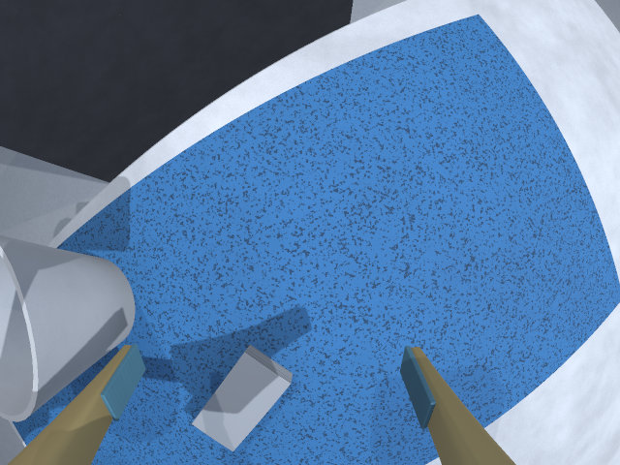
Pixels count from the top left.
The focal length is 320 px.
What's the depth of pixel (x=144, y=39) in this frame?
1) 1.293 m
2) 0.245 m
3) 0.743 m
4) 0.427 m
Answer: 4
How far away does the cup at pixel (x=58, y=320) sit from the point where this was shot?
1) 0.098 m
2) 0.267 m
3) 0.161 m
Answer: 1
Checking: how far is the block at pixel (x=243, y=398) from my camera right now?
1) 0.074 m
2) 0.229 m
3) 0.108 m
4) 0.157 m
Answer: 4
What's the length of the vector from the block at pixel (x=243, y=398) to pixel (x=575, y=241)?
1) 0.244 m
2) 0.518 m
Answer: 1
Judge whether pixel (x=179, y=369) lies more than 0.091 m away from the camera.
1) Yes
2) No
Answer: 1
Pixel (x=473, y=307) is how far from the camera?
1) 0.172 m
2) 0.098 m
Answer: 1
